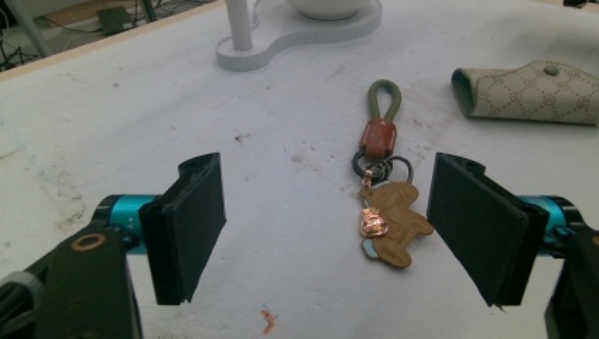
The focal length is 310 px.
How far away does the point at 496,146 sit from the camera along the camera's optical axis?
23.2 centimetres

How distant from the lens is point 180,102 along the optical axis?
0.275m

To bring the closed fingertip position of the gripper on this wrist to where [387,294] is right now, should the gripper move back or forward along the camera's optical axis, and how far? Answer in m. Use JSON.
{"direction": "forward", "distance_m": 0.042}

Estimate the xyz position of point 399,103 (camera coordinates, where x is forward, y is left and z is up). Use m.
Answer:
(0.262, -0.085, 0.056)

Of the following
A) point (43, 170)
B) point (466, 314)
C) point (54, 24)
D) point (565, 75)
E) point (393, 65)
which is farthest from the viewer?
point (54, 24)

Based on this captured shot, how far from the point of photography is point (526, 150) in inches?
9.03

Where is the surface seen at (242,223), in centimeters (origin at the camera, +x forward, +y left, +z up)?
(18.5, 3.5, -3.3)

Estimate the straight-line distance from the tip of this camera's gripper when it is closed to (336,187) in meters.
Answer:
0.092

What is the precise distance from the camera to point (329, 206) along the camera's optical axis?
0.193 m

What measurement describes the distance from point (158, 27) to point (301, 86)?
0.775 ft

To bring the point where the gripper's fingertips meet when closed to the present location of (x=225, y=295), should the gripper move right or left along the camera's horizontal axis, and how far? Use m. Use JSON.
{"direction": "left", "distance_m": 0.047}

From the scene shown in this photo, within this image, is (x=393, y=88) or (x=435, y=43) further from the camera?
(x=435, y=43)

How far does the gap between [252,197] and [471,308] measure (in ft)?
0.444

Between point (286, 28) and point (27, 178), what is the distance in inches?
10.99

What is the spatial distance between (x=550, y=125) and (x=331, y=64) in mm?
202

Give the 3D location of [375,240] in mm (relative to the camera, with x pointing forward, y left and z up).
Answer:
(173, -43, -40)

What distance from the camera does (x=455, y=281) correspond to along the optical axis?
15.9 cm

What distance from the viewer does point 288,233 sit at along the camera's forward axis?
180mm

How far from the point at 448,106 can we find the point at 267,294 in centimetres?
22.0

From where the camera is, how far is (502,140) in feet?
0.778

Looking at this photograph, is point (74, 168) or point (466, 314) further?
point (74, 168)

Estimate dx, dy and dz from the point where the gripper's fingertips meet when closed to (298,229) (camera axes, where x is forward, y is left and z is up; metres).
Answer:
(0.069, 0.010, -0.028)

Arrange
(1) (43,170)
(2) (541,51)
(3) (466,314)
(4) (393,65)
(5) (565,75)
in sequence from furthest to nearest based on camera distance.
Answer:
1. (2) (541,51)
2. (4) (393,65)
3. (5) (565,75)
4. (1) (43,170)
5. (3) (466,314)

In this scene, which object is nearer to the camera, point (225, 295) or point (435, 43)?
point (225, 295)

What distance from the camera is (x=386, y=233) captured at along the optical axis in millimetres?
175

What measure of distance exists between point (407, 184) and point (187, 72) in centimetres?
24.3

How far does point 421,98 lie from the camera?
277 millimetres
